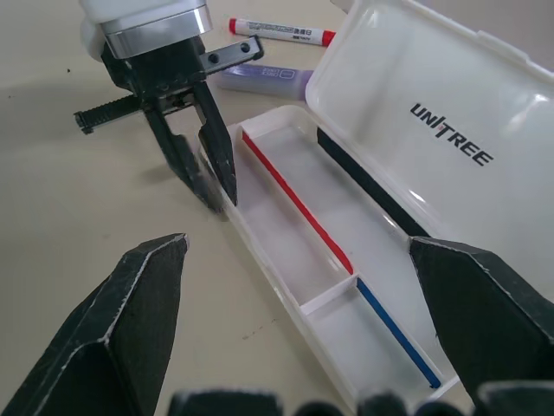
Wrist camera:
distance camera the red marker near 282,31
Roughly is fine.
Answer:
34 centimetres
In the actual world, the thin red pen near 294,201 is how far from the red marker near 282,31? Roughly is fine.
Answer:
21 centimetres
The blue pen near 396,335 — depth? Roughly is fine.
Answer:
17 centimetres
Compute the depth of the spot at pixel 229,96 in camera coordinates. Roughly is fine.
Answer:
29 centimetres
